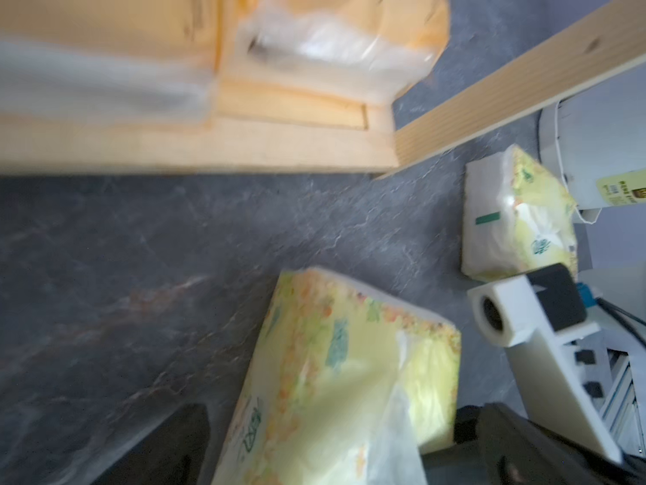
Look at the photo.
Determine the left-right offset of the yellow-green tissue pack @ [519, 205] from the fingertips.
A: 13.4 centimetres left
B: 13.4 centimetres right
B

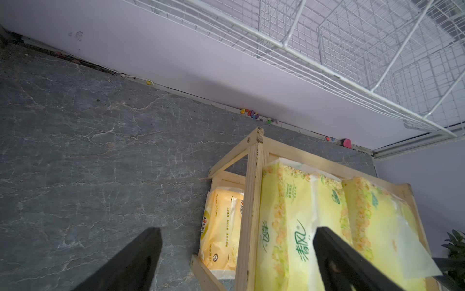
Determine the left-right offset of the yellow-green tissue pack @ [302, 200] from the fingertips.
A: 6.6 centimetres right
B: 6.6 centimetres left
A

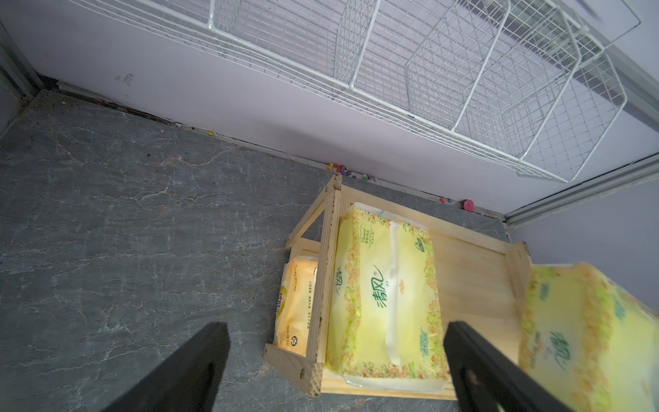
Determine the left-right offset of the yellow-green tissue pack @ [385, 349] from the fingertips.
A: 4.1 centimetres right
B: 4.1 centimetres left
A

